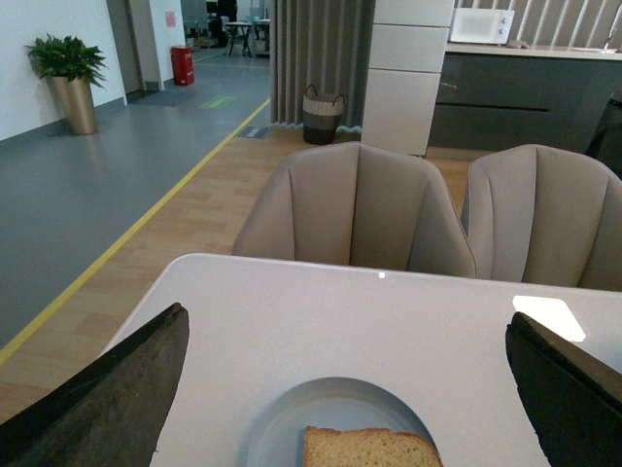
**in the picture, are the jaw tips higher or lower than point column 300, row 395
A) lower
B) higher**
B

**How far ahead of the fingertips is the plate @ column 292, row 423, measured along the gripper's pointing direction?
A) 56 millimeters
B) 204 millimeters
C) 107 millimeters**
B

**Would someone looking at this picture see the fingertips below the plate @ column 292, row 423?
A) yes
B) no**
B

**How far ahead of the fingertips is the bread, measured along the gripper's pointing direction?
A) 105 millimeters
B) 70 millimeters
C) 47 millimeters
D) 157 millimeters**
D

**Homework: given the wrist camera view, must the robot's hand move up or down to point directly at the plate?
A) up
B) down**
B

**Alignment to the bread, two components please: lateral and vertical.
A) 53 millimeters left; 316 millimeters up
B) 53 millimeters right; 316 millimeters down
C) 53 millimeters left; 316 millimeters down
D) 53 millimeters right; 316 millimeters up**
B

